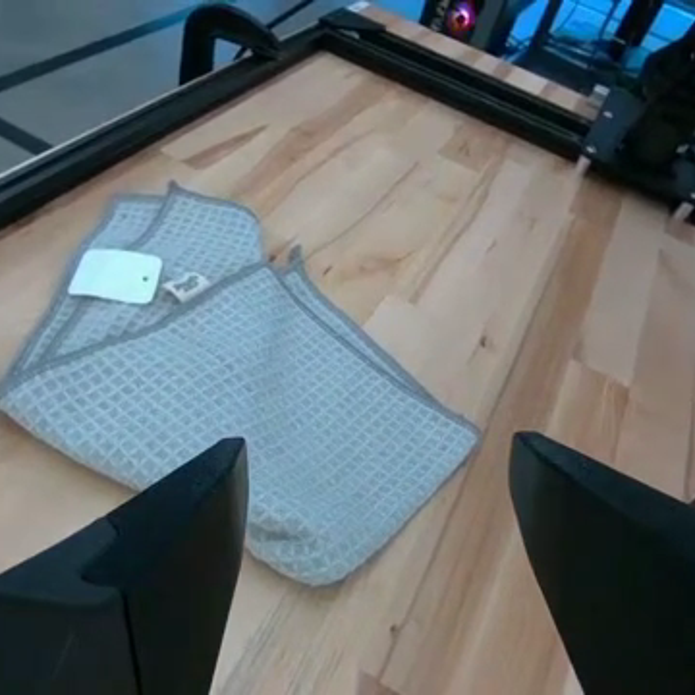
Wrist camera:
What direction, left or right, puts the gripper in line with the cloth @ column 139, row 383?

Left.

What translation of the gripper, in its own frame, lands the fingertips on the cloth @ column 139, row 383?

10.0 cm left / 6.5 cm down / 19.2 cm forward.

